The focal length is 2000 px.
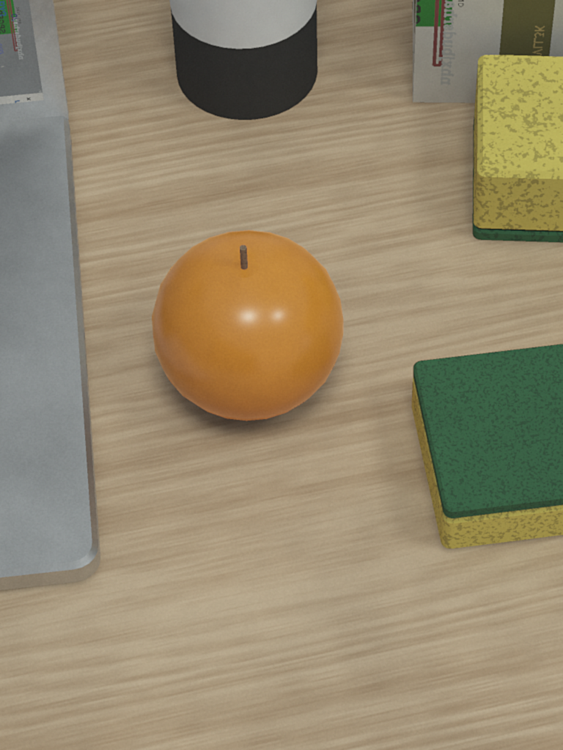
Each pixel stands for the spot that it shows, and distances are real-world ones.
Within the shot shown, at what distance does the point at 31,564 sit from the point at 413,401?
0.150 meters

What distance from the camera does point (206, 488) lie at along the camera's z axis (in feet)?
2.349

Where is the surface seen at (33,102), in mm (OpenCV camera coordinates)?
(-101, -111, 812)

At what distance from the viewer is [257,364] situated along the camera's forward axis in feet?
2.264

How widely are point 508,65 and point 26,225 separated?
200mm

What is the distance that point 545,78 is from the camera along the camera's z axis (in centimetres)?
78.6

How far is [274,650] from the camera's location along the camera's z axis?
674mm

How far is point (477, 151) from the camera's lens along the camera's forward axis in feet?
2.509

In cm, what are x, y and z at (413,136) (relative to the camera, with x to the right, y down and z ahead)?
(5.4, -9.8, 82.2)

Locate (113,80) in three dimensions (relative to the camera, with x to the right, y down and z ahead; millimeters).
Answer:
(-71, -125, 847)

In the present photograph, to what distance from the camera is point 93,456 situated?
72.2 centimetres

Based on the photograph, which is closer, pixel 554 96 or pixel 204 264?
pixel 204 264

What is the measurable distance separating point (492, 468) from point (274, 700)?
0.109 metres

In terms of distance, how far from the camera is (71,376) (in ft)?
2.407

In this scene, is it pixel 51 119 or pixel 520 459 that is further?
pixel 51 119

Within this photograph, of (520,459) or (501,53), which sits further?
(501,53)

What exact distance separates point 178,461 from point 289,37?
189mm

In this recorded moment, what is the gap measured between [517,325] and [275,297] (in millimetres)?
115

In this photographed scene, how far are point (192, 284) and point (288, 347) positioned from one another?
0.133 ft

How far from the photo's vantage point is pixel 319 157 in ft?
2.678

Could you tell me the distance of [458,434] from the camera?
0.696m
